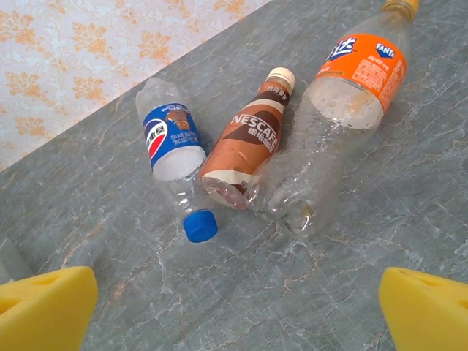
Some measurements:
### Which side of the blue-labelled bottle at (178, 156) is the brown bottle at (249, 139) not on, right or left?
Left.

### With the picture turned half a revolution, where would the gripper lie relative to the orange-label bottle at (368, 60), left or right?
Right.

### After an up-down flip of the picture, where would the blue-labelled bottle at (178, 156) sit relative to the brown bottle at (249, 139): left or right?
Left.

